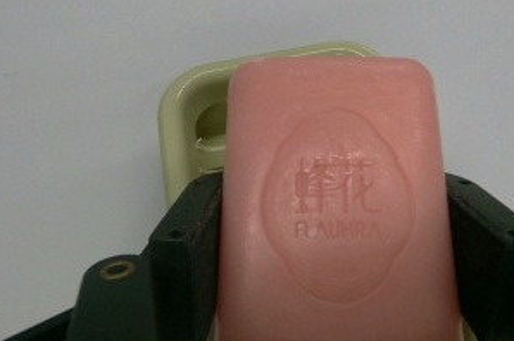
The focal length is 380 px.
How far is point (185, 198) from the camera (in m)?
0.083
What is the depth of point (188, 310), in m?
0.071
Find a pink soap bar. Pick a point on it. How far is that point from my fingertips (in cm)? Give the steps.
Where the fingertips would meet: at (320, 202), depth ≈ 11.4 cm
Pink soap bar: at (337, 302), depth ≈ 7.5 cm
Ahead = object depth - fingertip depth = 7.5 - 11.4 = -3.9 cm
Right of the fingertips ≈ 0.0 cm
Down from the fingertips ≈ 1.8 cm
Straight-line distance = √(ahead² + right² + down²) = √((-3.9)² + 0.0² + 1.8²) = 4.3 cm
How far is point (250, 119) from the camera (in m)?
0.085
